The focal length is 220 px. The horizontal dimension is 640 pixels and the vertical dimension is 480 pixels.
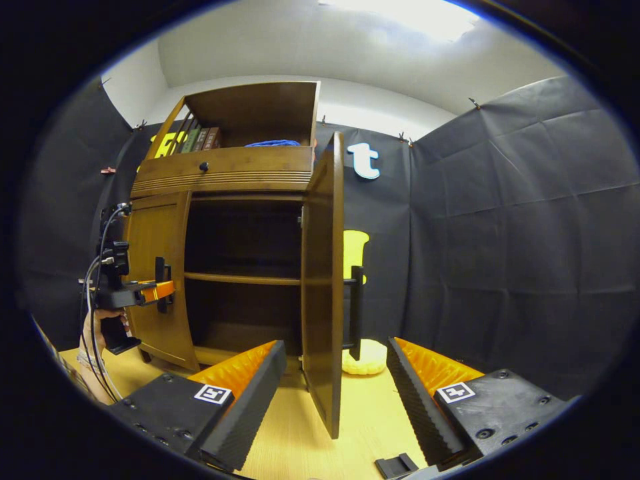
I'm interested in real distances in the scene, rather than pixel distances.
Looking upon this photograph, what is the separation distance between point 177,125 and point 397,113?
173.5 centimetres

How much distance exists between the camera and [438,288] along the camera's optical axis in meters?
0.899

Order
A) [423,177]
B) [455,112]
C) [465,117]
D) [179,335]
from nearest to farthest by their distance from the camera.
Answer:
[179,335] < [465,117] < [423,177] < [455,112]

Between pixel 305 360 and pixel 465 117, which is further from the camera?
pixel 465 117

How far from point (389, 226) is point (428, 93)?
1.898 metres

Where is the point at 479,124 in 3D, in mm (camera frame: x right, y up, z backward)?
(733, 635, -656)

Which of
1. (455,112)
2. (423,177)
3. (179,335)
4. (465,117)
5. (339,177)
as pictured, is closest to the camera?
(339,177)

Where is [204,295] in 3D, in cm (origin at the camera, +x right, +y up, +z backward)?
(-47.8, -25.0, -76.0)

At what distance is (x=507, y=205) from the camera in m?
0.571

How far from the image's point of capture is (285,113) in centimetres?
79.9

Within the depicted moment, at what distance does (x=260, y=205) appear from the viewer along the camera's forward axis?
1.845 ft

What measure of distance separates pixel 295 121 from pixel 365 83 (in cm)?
143.4

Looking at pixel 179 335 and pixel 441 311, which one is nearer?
pixel 179 335

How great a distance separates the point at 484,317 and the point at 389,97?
212.2cm

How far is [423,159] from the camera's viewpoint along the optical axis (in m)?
1.099

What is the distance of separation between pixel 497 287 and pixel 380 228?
705 millimetres

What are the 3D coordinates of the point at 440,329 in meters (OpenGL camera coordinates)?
(0.575, -0.492, -0.830)

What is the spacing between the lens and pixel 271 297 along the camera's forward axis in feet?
2.630

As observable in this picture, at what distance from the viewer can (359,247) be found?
1.111 metres

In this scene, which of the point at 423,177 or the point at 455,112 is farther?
the point at 455,112

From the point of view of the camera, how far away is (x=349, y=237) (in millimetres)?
1110

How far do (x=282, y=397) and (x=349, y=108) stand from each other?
6.504ft

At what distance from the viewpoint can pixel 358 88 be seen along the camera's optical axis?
151.3 centimetres
